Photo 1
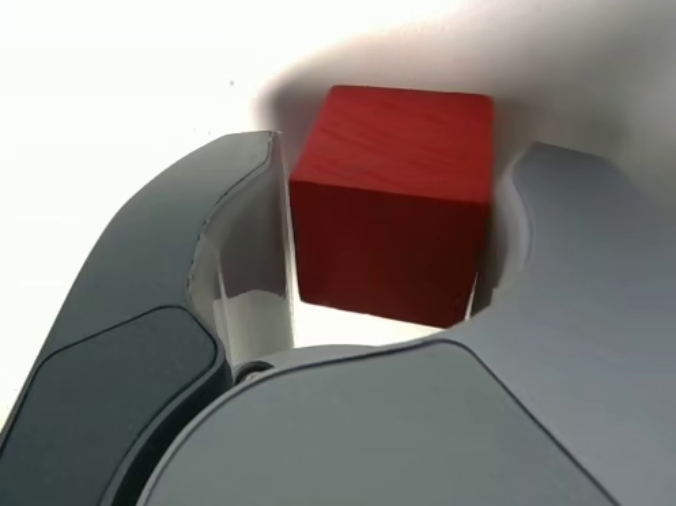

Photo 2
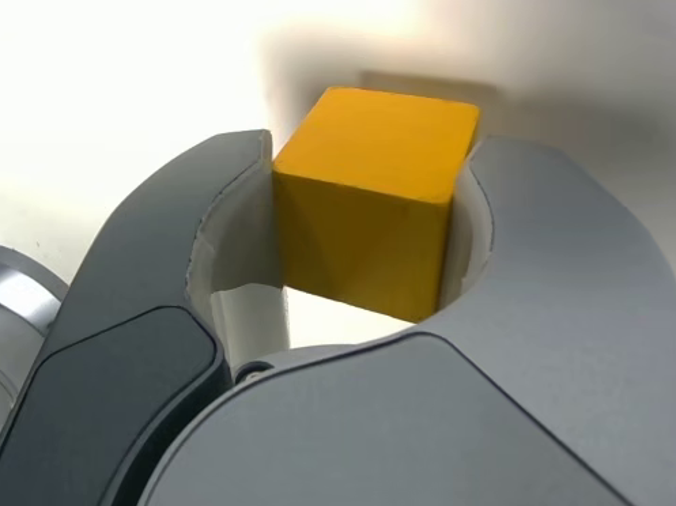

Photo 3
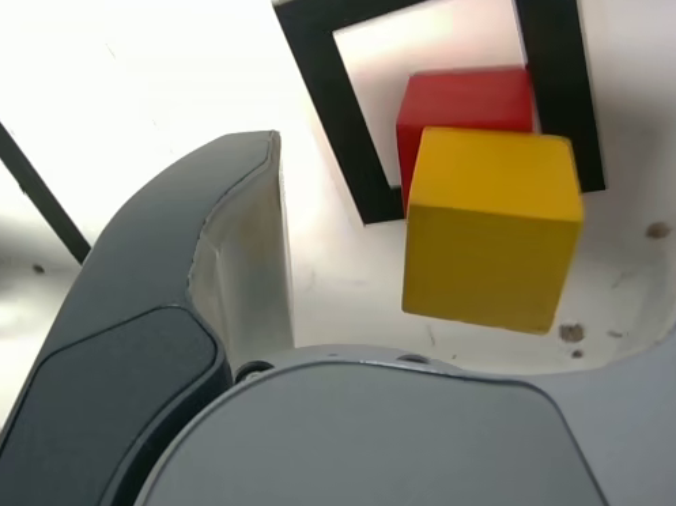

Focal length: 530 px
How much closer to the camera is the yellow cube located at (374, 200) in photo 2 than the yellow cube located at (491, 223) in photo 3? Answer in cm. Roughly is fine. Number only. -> 3
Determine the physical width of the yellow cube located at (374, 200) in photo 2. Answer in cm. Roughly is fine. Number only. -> 3
